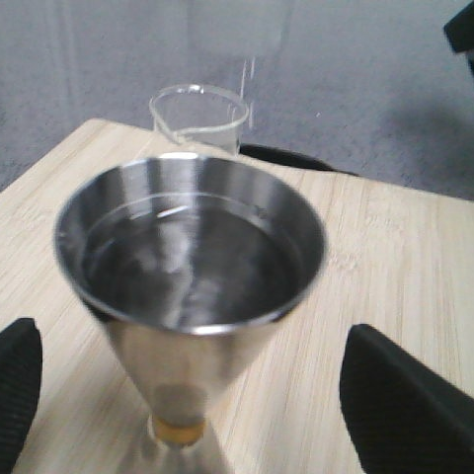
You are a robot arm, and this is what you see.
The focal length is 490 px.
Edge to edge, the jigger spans 45 millimeters.
